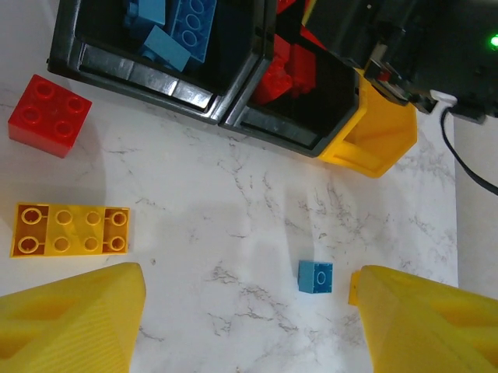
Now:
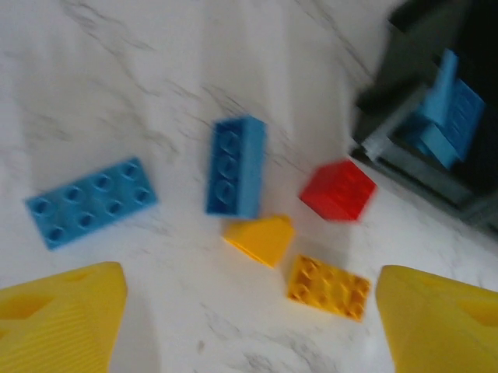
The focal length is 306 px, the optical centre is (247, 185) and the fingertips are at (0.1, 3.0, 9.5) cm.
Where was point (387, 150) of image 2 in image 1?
[89, 56]
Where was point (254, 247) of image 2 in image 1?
out of view
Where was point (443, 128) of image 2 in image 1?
[167, 28]
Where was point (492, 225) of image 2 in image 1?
[248, 123]
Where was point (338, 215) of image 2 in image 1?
[49, 144]
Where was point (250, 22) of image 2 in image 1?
out of view
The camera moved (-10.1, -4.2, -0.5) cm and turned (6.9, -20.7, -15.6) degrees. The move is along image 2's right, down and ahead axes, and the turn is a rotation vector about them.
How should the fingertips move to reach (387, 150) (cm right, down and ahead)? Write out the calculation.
Same point in image 1: (89, 56)
Lens distortion: small
Corrected for the turn = (89, 56) rotated by (-6.9, 20.7, 15.6) degrees = (244, 88)
Shift in x = 244 − 387 = -143 px
Pixels from centre = 244 − 247 = -3 px
Depth = (focal length × move right − pixels from centre × move ahead) / shift = (306 × (-10.1) − (-3) × (-0.5)) / (-143) = (-3090.6 − 1.5) / (-143) = -3092.1 / (-143) = 21.6 cm
Right of the camera = (x − centre x) × depth / focal length = (387 − 247) × 21.6 / 306 = 9.9 cm
Down from the camera = (y − centre y) × depth / focal length = (150 − 185) × 21.6 / 306 = -2.5 cm
Offset = (right, down, depth) − fingertips = (9.9, -2.5, 21.6) − (0.1, 3.0, 9.5) = (9.8, -5.5, 12.1) cm
Would closing now pinch that exact spot? no
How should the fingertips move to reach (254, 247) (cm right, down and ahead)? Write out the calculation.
Same point in image 1: out of view, so can't triangulate
Depth by eye ≈ 18.6 cm
Right of the camera = (x − centre x) × depth / focal length = (254 − 247) × 18.6 / 306 = 0.4 cm
Down from the camera = (y − centre y) × depth / focal length = (247 − 185) × 18.6 / 306 = 3.8 cm
Offset = (right, down, depth) − fingertips = (0.4, 3.8, 18.6) − (0.1, 3.0, 9.5) = (0.3, 0.8, 9.1) cm
Would closing now pinch that exact spot? no
